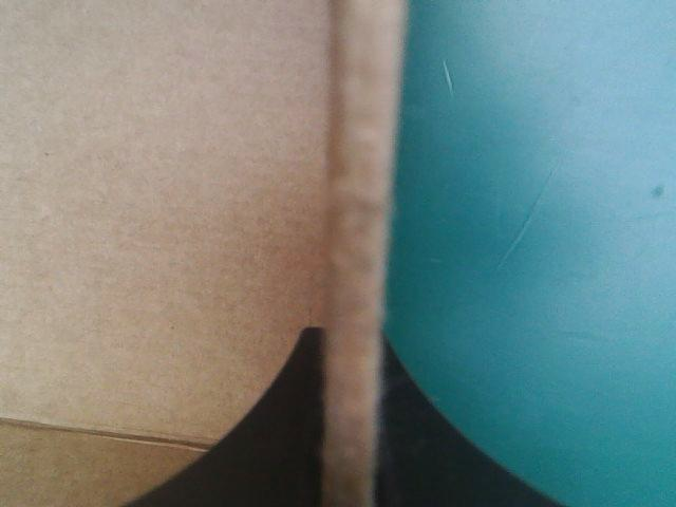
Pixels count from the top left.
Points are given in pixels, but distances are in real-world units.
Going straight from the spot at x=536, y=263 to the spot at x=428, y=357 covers 0.052 metres.
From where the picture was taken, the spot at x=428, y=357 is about 0.194 metres away.
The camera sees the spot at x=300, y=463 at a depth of 0.069 metres.
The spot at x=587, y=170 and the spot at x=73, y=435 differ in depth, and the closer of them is the spot at x=587, y=170.
